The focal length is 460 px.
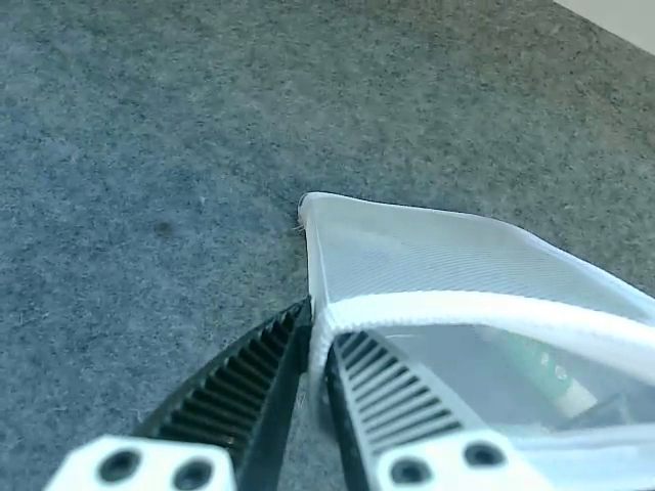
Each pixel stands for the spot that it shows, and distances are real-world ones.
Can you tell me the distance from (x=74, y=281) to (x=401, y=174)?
0.722ft

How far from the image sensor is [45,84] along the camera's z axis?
0.318m

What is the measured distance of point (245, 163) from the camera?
0.315 metres

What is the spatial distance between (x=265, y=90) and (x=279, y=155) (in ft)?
0.184

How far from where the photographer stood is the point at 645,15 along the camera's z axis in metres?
0.388

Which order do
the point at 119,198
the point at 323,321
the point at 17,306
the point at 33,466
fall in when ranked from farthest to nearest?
1. the point at 119,198
2. the point at 17,306
3. the point at 33,466
4. the point at 323,321

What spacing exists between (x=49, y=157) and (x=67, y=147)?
1.2 centimetres

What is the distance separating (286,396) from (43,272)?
0.731 ft

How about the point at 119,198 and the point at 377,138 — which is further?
the point at 377,138

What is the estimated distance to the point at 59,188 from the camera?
0.292 meters

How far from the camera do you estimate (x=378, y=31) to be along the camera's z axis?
374 millimetres

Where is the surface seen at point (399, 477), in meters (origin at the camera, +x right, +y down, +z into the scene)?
(0.011, 0.037, 0.074)

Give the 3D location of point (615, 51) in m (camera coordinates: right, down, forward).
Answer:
(0.249, -0.170, 0.401)

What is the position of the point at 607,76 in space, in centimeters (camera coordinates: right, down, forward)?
(23.4, -14.3, 38.8)

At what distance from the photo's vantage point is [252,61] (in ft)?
1.141

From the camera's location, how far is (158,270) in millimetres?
281

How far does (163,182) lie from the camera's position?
30.3 cm

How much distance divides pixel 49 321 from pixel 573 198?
1.158 feet

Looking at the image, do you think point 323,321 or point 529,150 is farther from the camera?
point 529,150

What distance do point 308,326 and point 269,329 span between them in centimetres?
1.2

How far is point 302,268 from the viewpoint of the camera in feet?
0.961

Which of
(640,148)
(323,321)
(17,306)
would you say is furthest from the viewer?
(640,148)

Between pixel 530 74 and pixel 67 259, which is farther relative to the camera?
pixel 530 74
